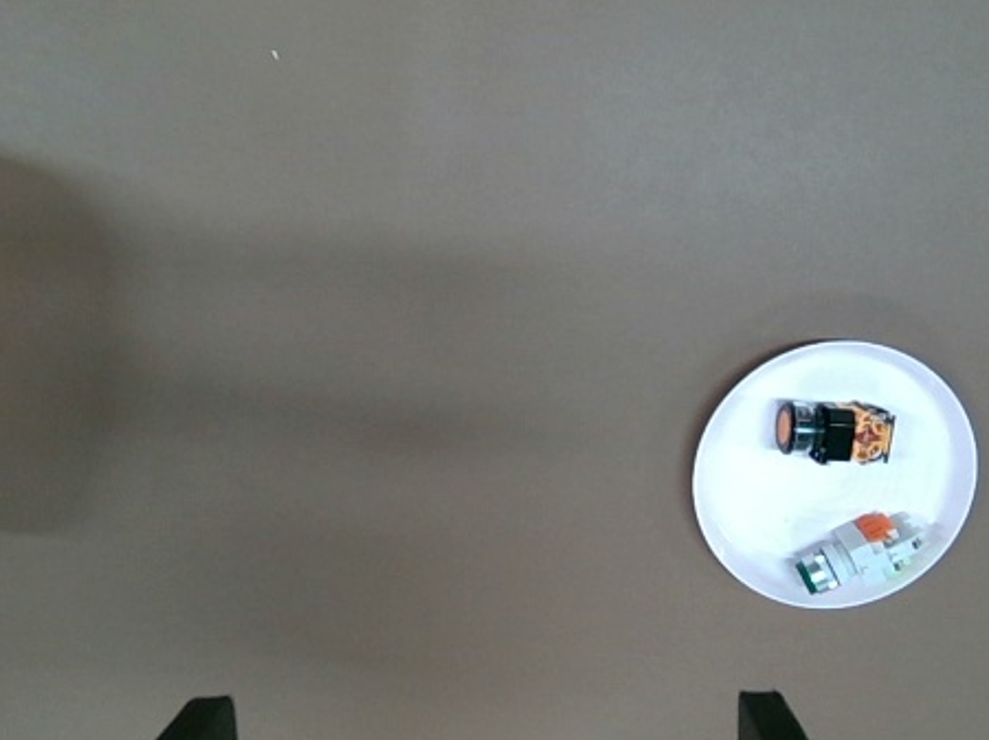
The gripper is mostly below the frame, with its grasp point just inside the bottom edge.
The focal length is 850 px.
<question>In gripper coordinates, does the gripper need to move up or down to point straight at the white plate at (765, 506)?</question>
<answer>down</answer>
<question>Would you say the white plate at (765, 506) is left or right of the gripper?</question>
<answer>right</answer>
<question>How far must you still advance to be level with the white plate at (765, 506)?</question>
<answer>404 millimeters</answer>
